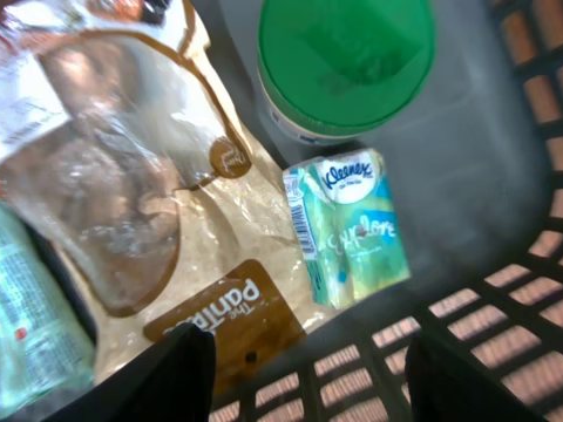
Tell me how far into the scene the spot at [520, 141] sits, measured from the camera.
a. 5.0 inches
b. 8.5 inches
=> b
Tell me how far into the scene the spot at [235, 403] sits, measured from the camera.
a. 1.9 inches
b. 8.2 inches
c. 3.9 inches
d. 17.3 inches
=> b
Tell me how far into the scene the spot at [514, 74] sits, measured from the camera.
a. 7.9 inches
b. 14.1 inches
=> a
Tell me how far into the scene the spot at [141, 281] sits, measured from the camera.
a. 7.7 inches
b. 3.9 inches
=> a
